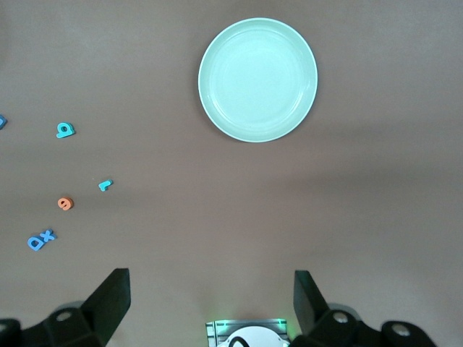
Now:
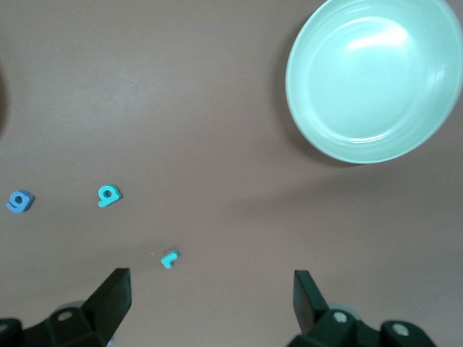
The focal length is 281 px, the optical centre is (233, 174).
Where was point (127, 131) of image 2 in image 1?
[84, 86]
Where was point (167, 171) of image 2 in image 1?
[110, 121]
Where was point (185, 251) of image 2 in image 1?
[117, 180]
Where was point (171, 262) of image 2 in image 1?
[106, 187]
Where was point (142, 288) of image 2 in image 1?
[82, 203]
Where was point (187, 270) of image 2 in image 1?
[116, 195]
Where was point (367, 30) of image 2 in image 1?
[261, 49]
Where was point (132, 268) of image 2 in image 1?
[76, 187]
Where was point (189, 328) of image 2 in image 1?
[114, 237]
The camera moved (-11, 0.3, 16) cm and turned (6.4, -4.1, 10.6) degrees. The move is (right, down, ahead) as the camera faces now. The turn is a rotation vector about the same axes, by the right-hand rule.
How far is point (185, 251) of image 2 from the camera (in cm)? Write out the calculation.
Same point in image 1: (117, 180)
Lens distortion: small
Without the rotation = (117, 180) rotated by (-6.4, 4.1, -10.6) degrees = (144, 230)
Disparity in x = 144 - 185 = -41 px
Pixels from centre = 144 - 233 = -89 px
Depth = (focal length * move right - pixels from centre * move ahead) / disparity = (281 * (-11) - (-89) * 16) / (-41) = (-3091 - (-1424)) / (-41) = -1667 / (-41) = 40.7 cm
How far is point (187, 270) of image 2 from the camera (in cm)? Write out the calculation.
Same point in image 1: (116, 195)
Lens distortion: small
Without the rotation = (116, 195) rotated by (-6.4, 4.1, -10.6) degrees = (146, 245)
Disparity in x = 146 - 187 = -41 px
Pixels from centre = 146 - 233 = -87 px
Depth = (focal length * move right - pixels from centre * move ahead) / disparity = (281 * (-11) - (-87) * 16) / (-41) = (-3091 - (-1392)) / (-41) = -1699 / (-41) = 41.4 cm
